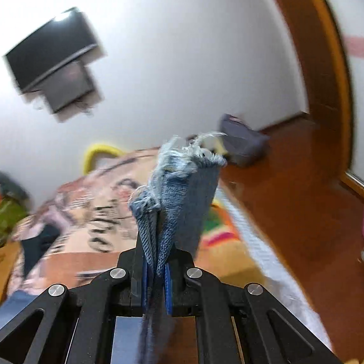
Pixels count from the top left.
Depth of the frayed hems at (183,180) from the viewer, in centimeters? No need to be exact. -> 10
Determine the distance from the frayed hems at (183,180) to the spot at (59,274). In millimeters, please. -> 489
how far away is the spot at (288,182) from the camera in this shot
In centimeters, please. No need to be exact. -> 119
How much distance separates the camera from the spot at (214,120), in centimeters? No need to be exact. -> 168
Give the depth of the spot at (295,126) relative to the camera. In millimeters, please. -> 1790
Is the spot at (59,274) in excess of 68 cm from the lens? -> No
